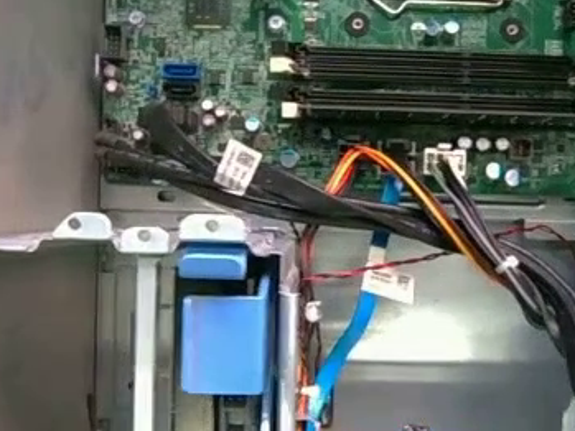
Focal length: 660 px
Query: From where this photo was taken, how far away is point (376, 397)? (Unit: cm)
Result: Roughly 33.0 centimeters.
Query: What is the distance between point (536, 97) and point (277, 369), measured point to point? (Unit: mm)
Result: Around 195 millimeters, point to point.
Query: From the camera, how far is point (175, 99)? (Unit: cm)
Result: The camera is 31.3 centimeters from point (175, 99).
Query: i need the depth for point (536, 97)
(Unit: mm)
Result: Maybe 301 millimeters.
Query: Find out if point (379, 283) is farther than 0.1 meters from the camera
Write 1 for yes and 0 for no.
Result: 1
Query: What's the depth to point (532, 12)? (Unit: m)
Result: 0.307 meters.
